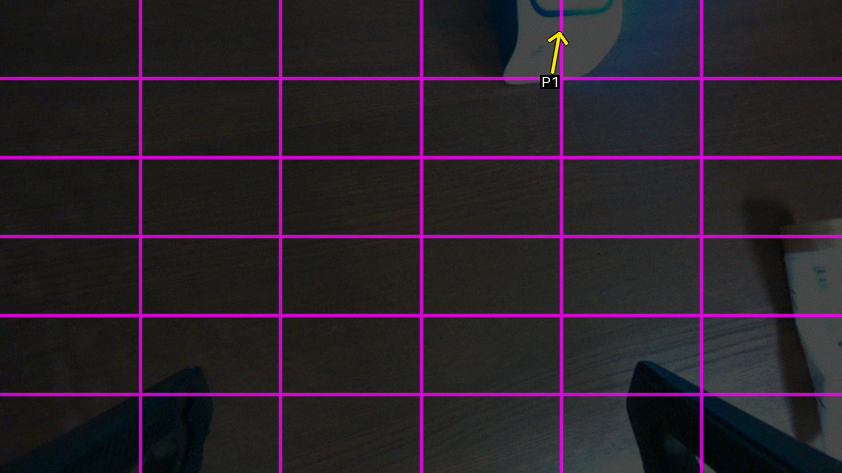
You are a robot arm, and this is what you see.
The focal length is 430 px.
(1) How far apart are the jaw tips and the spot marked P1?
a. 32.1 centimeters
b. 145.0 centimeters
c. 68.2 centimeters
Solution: a. 32.1 centimeters
